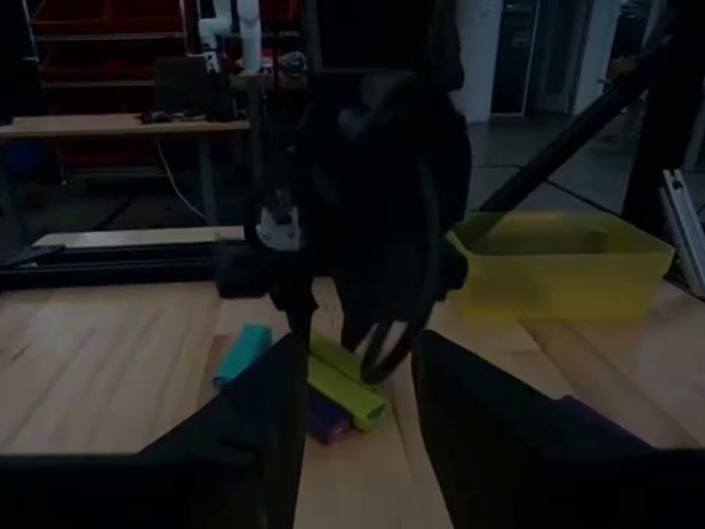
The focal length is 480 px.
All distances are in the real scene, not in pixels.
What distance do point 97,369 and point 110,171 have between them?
139.04 inches

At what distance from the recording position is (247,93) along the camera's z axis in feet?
7.54

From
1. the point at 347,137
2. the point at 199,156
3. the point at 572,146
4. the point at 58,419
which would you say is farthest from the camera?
the point at 199,156

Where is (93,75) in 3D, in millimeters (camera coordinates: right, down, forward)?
(-1882, -1371, 3309)

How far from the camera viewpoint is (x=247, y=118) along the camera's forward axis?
2.34 m

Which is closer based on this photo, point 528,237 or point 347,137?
point 347,137

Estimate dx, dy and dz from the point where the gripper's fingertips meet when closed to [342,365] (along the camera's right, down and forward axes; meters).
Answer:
(-0.010, 0.055, 0.246)

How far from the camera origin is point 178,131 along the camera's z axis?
2263mm

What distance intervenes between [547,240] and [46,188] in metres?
4.17

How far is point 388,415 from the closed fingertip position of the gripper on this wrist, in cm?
23.2

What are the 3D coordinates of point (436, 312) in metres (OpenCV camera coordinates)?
(0.079, 0.045, 0.456)

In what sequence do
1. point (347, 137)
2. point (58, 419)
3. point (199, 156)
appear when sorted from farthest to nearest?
point (199, 156)
point (58, 419)
point (347, 137)

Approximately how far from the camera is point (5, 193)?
269.9 centimetres

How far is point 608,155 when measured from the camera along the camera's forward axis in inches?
194.39

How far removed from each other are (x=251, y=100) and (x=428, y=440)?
2395 millimetres

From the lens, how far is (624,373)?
1.223ft

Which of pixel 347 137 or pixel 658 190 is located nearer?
pixel 347 137

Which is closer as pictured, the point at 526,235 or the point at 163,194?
the point at 526,235

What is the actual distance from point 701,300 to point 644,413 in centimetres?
22.2

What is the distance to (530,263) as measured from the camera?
0.42m

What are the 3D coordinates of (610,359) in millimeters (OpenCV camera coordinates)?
(204, 75, 391)

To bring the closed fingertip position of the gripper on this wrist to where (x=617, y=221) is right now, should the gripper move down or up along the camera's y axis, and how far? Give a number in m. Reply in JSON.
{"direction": "up", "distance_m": 0.065}

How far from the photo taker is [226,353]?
388mm

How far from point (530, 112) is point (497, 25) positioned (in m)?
1.08

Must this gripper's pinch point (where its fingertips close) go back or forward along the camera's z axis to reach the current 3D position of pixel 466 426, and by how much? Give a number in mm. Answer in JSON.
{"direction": "back", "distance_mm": 32}

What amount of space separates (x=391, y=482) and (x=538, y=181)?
0.37 m

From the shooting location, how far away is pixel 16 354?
0.38 m
